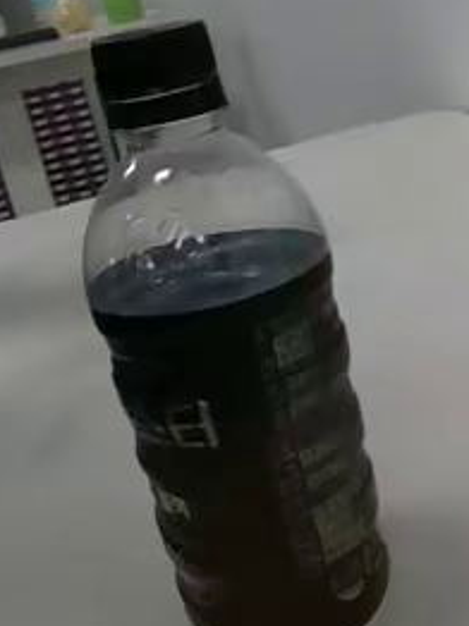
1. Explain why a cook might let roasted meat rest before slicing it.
Resting helps the meat hold on to more of its juices when it is cut.
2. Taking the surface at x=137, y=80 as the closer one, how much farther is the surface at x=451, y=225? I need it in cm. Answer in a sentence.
Relative to the camera, the surface at x=451, y=225 is deeper than the surface at x=137, y=80 by 42.0 cm.
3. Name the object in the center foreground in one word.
Bottle
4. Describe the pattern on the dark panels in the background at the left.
They have a woven-looking pattern of dark purplish and light bands.
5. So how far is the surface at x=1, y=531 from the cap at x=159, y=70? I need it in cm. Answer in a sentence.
The actual distance between the surface at x=1, y=531 and the cap at x=159, y=70 is close to 23.4 cm.
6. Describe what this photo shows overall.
A clear plastic bottle with a black cap, partly filled with a dark liquid, stands on a white surface and appears tilted in the frame. Behind it are a pale wall and a white piece of furniture with dark woven-looking panels and a few blurry items on top. The picture is somewhat dim and blurry.
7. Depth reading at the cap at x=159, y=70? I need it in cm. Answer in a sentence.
From the lens, the cap at x=159, y=70 is about 23.6 cm away.
